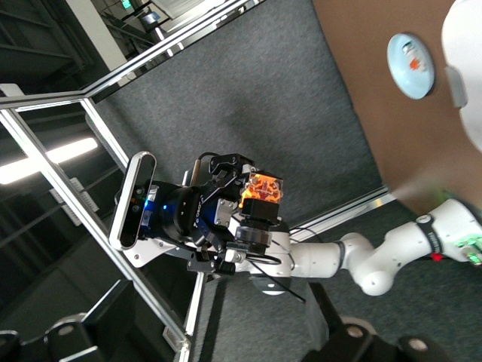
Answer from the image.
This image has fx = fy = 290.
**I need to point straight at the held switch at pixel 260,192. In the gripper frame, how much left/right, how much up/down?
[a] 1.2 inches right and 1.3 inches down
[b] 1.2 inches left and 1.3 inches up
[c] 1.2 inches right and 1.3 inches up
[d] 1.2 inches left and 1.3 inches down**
c

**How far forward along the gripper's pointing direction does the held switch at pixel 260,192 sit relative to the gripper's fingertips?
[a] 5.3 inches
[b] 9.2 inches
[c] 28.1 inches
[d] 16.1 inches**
a

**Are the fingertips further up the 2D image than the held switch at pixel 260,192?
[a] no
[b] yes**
a

